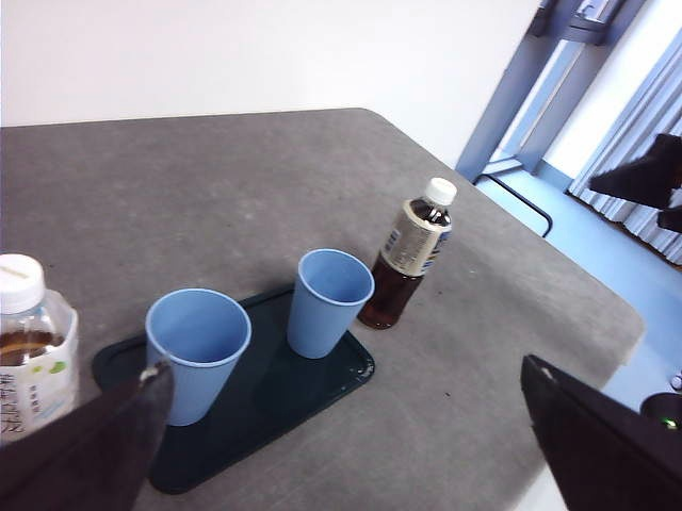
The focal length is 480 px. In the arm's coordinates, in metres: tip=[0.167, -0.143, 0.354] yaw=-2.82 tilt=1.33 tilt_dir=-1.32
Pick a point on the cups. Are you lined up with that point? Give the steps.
Cups: pixel (197, 352)
Where the gripper would land if lowered vertically: below the picture
Error right in the picture ≈ -0.070 m
Error up in the picture ≈ 0.238 m
Picture right, in the arm's axes = (cos(yaw), sin(yaw)) = (cos(-2.82), sin(-2.82)) = (-0.949, -0.316)
Picture up, in the arm's axes = (-sin(yaw), cos(yaw)) = (0.316, -0.949)
Move = error right × picture right + error up × picture up = -0.070 × (-0.949, -0.316) + 0.238 × (0.316, -0.949) = (0.142, -0.204) m
New position = tip + move = (0.167, -0.143) + (0.142, -0.204) = (0.309, -0.347) m
Distance to move = √(0.142² + (-0.204)²) = 0.249 m
Lined up (within 0.02 m)? 0.249 ≥ 0.02, so no
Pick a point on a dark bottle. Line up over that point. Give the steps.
Dark bottle: pixel (410, 257)
Where the gripper would land if lowered vertically: below the picture
Error right in the picture ≈ 0.129 m
Error up in the picture ≈ 0.368 m
Picture right, in the arm's axes = (cos(yaw), sin(yaw)) = (cos(-2.82), sin(-2.82)) = (-0.949, -0.316)
Picture up, in the arm's axes = (-sin(yaw), cos(yaw)) = (0.316, -0.949)
Move = error right × picture right + error up × picture up = 0.129 × (-0.949, -0.316) + 0.368 × (0.316, -0.949) = (-0.006, -0.390) m
New position = tip + move = (0.167, -0.143) + (-0.006, -0.390) = (0.161, -0.533) m
Distance to move = √((-0.006)² + (-0.390)²) = 0.390 m
Lined up already (within 0.02 m)? 0.390 ≥ 0.02, so no
